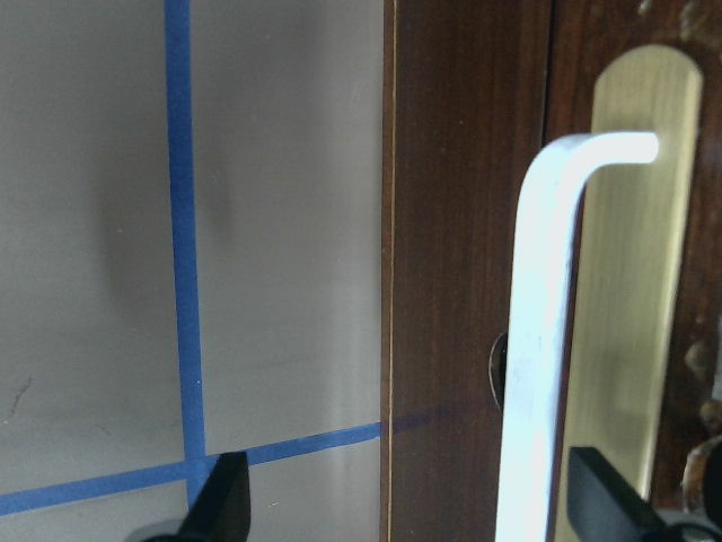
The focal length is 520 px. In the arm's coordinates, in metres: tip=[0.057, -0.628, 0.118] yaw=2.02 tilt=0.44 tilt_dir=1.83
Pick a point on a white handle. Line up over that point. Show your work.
White handle: at (540, 340)
Spot straight below the gripper: (288, 344)
Error right in the picture ~ 0.019 m
Error up in the picture ~ 0.045 m
Picture right, in the arm's axes = (cos(yaw), sin(yaw)) = (cos(2.02), sin(2.02)) = (-0.434, 0.901)
Picture up, in the arm's axes = (-sin(yaw), cos(yaw)) = (-0.901, -0.434)
Move = error right * picture right + error up * picture up = 0.019 * (-0.434, 0.901) + 0.045 * (-0.901, -0.434) = (-0.049, -0.002) m
New position = tip + move = (0.057, -0.628) + (-0.049, -0.002) = (0.008, -0.630) m
Length of the move = sqrt((-0.049)**2 + (-0.002)**2) = 0.049 m
Lined up before moving (within 0.02 m)? 0.049 >= 0.02, so no
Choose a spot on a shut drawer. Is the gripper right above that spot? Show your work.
Shut drawer: at (574, 46)
Spot straight below the gripper: (288, 344)
Error right in the picture ~ 0.053 m
Error up in the picture ~ 0.122 m
Picture right, in the arm's axes = (cos(yaw), sin(yaw)) = (cos(2.02), sin(2.02)) = (-0.434, 0.901)
Picture up, in the arm's axes = (-sin(yaw), cos(yaw)) = (-0.901, -0.434)
Move = error right * picture right + error up * picture up = 0.053 * (-0.434, 0.901) + 0.122 * (-0.901, -0.434) = (-0.133, -0.005) m
New position = tip + move = (0.057, -0.628) + (-0.133, -0.005) = (-0.076, -0.633) m
Length of the move = sqrt((-0.133)**2 + (-0.005)**2) = 0.133 m
Lined up (within 0.02 m)? 0.133 >= 0.02, so no
